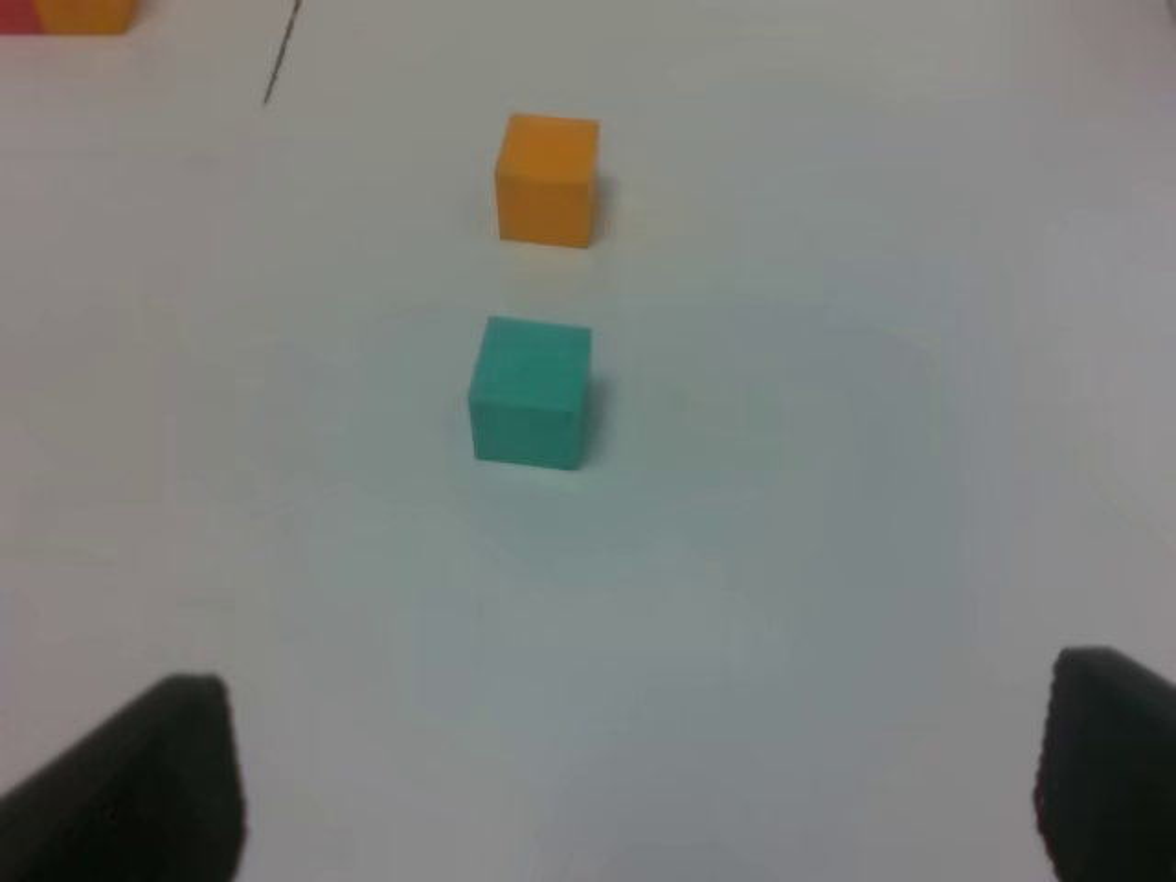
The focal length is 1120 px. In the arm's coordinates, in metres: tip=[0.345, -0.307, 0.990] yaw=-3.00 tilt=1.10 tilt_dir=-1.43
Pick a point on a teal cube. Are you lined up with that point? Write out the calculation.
Teal cube: at (530, 390)
Spot straight below the gripper: below the image
Offset right in the image ≈ -0.015 m
Offset up in the image ≈ 0.220 m
Image right, in the arm's axes = (cos(yaw), sin(yaw)) = (cos(-3.00), sin(-3.00)) = (-0.990, -0.141)
Image up, in the arm's axes = (-sin(yaw), cos(yaw)) = (0.141, -0.990)
Move = offset right × image right + offset up × image up = -0.015 × (-0.990, -0.141) + 0.220 × (0.141, -0.990) = (0.046, -0.216) m
New position = tip + move = (0.345, -0.307) + (0.046, -0.216) = (0.391, -0.523) m
Length of the move = √(0.046² + (-0.216)²) = 0.221 m
Lined up (within 0.02 m)? 0.221 ≥ 0.02, so no
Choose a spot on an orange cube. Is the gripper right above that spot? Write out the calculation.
Orange cube: at (548, 179)
Spot straight below the gripper: below the image
Offset right in the image ≈ -0.010 m
Offset up in the image ≈ 0.342 m
Image right, in the arm's axes = (cos(yaw), sin(yaw)) = (cos(-3.00), sin(-3.00)) = (-0.990, -0.141)
Image up, in the arm's axes = (-sin(yaw), cos(yaw)) = (0.141, -0.990)
Move = offset right × image right + offset up × image up = -0.010 × (-0.990, -0.141) + 0.342 × (0.141, -0.990) = (0.058, -0.337) m
New position = tip + move = (0.345, -0.307) + (0.058, -0.337) = (0.403, -0.644) m
Length of the move = √(0.058² + (-0.337)²) = 0.342 m
Lined up (within 0.02 m)? 0.342 ≥ 0.02, so no
